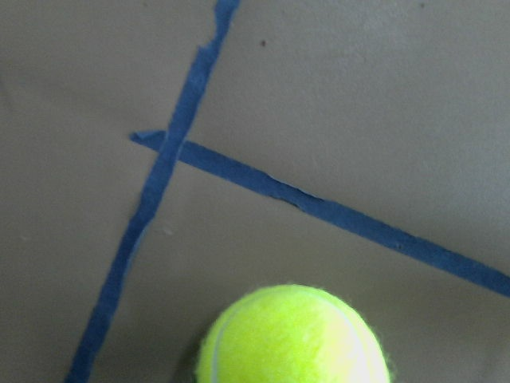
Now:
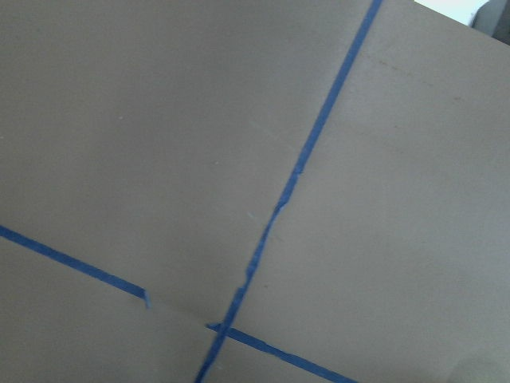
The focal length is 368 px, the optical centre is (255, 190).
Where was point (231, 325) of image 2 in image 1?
[186, 136]
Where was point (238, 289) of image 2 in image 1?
[199, 56]
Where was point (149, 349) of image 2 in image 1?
[6, 192]
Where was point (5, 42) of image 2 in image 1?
out of view
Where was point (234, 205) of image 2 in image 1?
out of view
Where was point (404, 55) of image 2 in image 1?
out of view
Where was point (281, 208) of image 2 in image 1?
out of view
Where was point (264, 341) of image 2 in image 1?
[260, 172]
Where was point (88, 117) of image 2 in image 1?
out of view
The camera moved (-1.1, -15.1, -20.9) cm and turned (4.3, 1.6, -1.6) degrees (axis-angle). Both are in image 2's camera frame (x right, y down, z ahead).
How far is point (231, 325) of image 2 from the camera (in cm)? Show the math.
Same point in image 1: (186, 136)
Lens distortion: small
Corrected for the turn = (186, 136) rotated by (-4.3, -1.6, 1.6) degrees = (177, 162)
Shift in y = 162 - 325 = -163 px
Pixels from centre = 162 - 190 = -28 px
Depth = (focal length * move down - pixels from centre * move ahead) / shift = (368 * (-15.1) - (-28) * (-20.9)) / (-163) = (-5556.8 - 585.2) / (-163) = -6142 / (-163) = 37.7 cm
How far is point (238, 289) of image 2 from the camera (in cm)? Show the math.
Same point in image 1: (199, 56)
Lens distortion: small
Corrected for the turn = (199, 56) rotated by (-4.3, -1.6, 1.6) degrees = (193, 84)
Shift in y = 84 - 289 = -205 px
Pixels from centre = 84 - 190 = -106 px
Depth = (focal length * move down - pixels from centre * move ahead) / shift = (368 * (-15.1) - (-106) * (-20.9)) / (-205) = (-5556.8 - 2215.4) / (-205) = -7772.2 / (-205) = 37.9 cm
